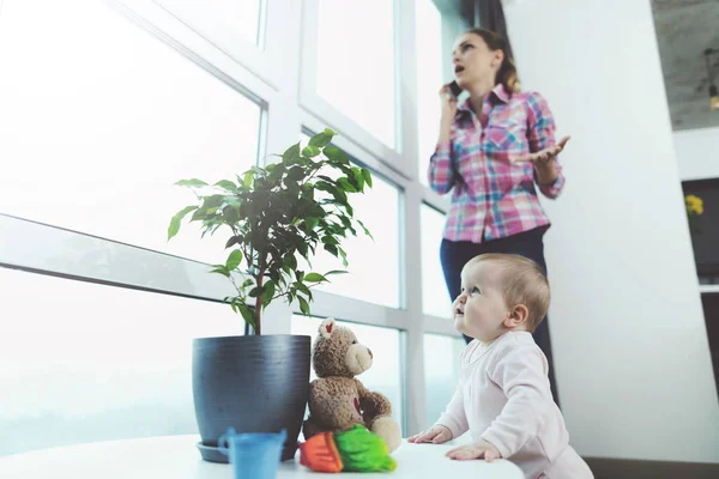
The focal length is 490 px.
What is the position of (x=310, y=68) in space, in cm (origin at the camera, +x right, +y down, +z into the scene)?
(-14, -49, 141)

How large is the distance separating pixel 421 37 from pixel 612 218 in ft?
4.11

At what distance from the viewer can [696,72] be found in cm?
432

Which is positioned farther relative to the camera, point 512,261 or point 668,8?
point 668,8

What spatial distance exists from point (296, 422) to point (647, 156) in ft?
7.42

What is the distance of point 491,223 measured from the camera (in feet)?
5.22

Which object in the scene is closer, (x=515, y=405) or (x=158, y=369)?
(x=515, y=405)

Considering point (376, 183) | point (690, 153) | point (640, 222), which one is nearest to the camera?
point (376, 183)

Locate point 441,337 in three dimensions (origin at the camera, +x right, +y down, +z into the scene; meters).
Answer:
(0.36, 0.43, 2.17)

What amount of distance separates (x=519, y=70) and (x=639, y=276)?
1244 millimetres

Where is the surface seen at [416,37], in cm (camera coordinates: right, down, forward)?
(26, -91, 221)

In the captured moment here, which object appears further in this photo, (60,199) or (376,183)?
(376,183)

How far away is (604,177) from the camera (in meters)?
2.39

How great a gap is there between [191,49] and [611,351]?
2124 mm

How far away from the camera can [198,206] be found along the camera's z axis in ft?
2.51

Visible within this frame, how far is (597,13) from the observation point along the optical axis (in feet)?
8.40

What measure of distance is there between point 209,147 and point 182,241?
0.25 meters

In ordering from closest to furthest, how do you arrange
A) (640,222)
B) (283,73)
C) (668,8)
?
(283,73)
(640,222)
(668,8)

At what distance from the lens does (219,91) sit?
120cm

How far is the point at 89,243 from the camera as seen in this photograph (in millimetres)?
852

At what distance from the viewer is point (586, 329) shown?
2.30 m

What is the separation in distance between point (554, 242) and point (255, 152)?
5.64 feet

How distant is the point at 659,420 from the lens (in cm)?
209
